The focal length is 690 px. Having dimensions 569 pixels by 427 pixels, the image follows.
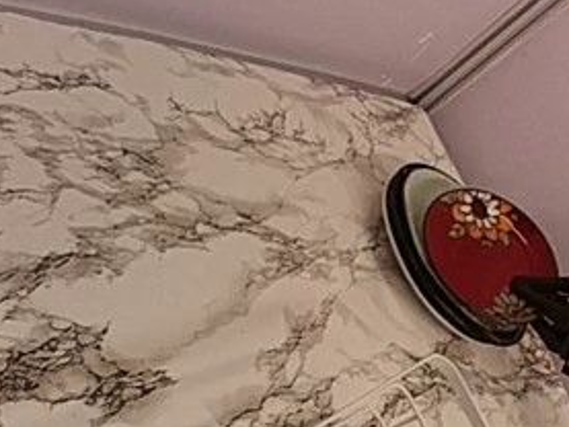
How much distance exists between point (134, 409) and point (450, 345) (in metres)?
0.375

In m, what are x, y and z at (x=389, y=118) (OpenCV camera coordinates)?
(0.132, -0.120, 0.866)

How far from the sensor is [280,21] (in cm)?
72.2

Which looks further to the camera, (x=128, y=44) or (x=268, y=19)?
(x=268, y=19)

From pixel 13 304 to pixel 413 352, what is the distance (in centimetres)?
37.6

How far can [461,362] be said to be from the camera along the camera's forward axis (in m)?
0.675

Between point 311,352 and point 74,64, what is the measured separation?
301mm

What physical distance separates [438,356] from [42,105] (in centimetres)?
42.5

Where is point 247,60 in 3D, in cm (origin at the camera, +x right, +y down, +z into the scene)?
(-3.9, -16.3, 72.7)

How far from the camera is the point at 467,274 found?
671mm

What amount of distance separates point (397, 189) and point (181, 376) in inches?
12.89

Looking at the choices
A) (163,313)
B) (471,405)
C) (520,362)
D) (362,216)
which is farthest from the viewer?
(520,362)

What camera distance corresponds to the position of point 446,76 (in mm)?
953

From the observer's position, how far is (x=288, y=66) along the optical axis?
79.8 cm

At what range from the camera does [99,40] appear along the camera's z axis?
1.896 ft

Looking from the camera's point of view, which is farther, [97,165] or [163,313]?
[97,165]

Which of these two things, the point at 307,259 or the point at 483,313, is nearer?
the point at 307,259

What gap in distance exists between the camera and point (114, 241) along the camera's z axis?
1.548ft

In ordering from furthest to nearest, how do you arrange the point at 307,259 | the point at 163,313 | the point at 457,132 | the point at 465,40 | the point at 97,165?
the point at 457,132, the point at 465,40, the point at 307,259, the point at 97,165, the point at 163,313

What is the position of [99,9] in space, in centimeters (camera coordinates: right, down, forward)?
(-16.6, -18.5, 59.5)

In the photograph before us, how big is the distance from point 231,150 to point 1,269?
0.265 meters

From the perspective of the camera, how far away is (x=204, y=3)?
65.0cm

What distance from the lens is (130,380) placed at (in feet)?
1.371
